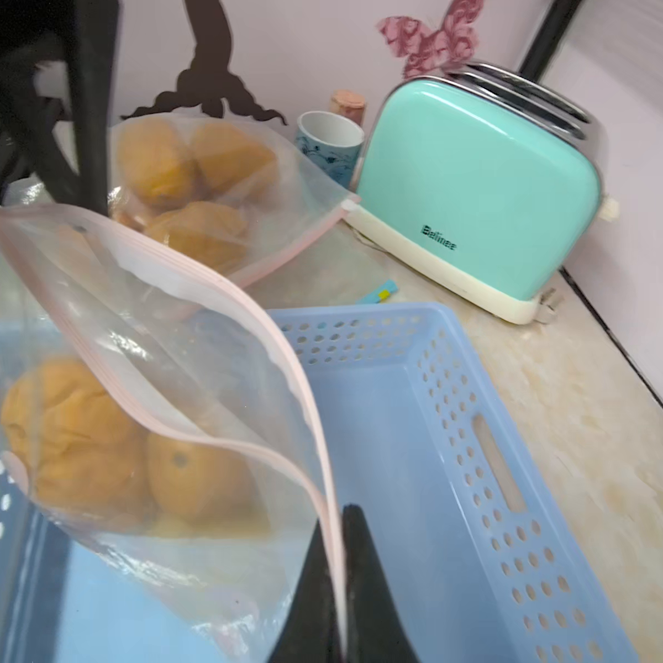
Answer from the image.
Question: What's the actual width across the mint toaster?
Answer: I'd say 9.3 inches.

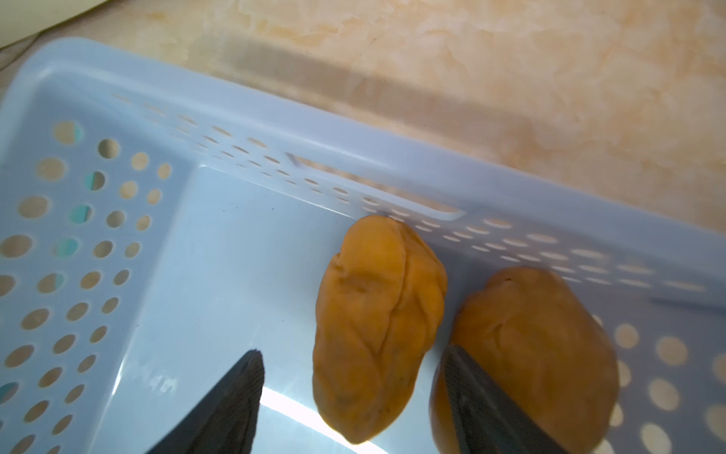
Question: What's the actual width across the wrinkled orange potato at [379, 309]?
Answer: I'd say 1.9 inches.

